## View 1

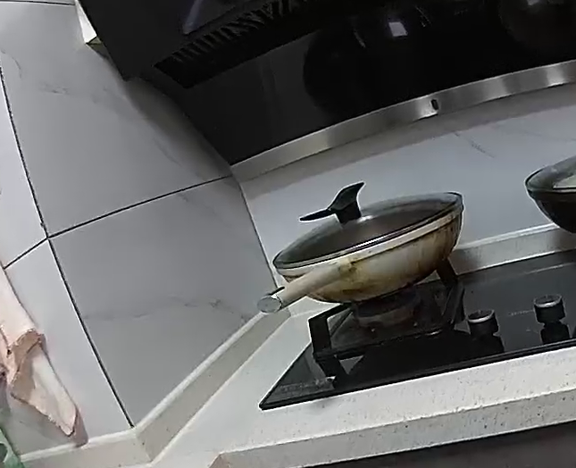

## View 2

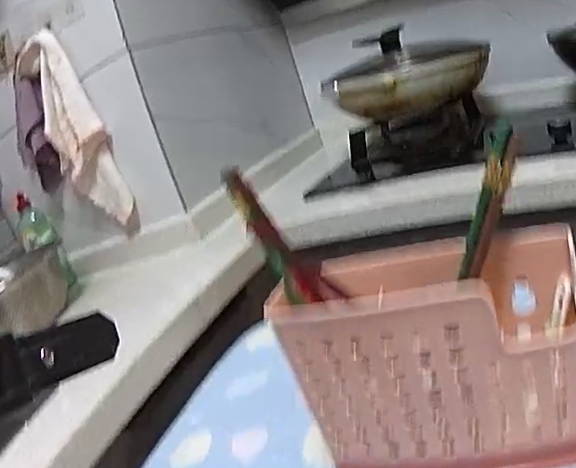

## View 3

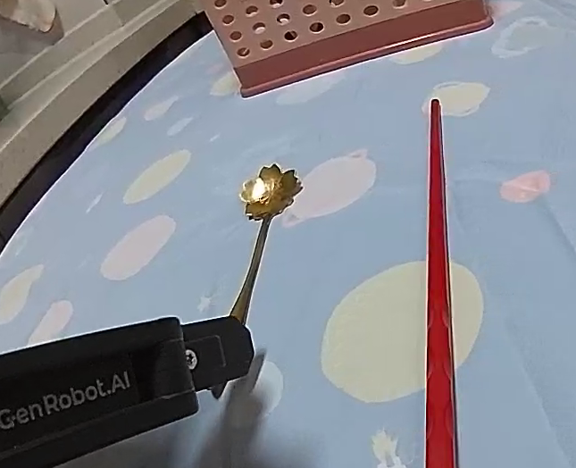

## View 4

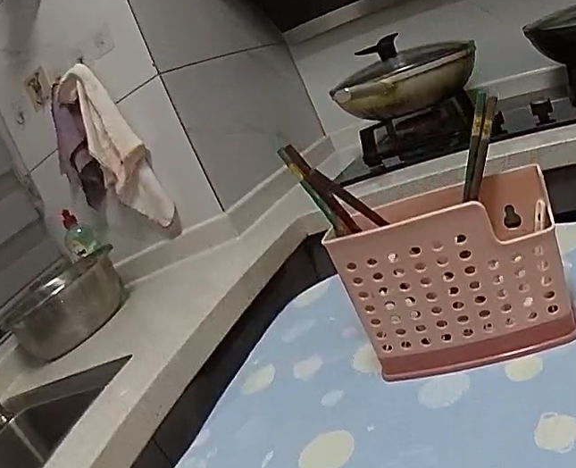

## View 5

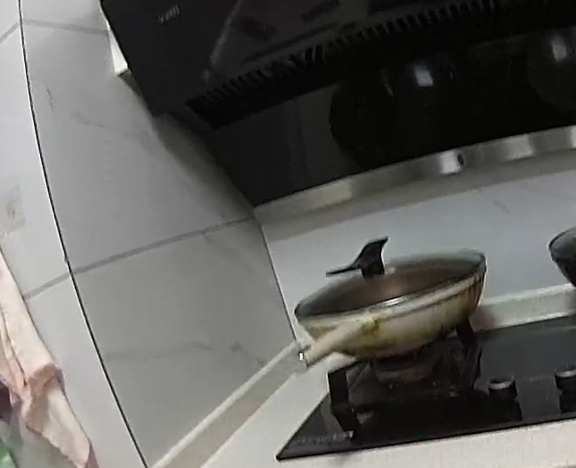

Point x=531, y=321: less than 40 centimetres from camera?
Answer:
no
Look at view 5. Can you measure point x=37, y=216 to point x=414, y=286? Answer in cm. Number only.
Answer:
56.5
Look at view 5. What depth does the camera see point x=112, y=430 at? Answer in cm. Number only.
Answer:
75.2
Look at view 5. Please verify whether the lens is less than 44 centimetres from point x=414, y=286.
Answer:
no
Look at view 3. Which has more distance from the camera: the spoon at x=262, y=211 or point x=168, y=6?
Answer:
point x=168, y=6
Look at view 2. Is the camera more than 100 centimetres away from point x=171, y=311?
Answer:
no
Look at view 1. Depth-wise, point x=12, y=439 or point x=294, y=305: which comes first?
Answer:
point x=12, y=439
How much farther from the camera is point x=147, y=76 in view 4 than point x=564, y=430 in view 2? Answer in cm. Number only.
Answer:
71.3
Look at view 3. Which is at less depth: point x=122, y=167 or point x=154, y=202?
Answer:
point x=154, y=202
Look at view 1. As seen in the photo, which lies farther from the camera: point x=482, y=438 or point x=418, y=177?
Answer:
point x=418, y=177
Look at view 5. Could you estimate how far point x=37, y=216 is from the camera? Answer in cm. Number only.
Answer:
75.1
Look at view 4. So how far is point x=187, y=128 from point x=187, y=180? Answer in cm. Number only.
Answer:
10.2
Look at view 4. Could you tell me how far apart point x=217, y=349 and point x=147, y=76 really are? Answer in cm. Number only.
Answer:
56.7
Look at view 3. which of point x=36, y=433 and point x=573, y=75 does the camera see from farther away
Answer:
point x=573, y=75
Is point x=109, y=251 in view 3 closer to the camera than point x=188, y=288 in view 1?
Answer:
yes
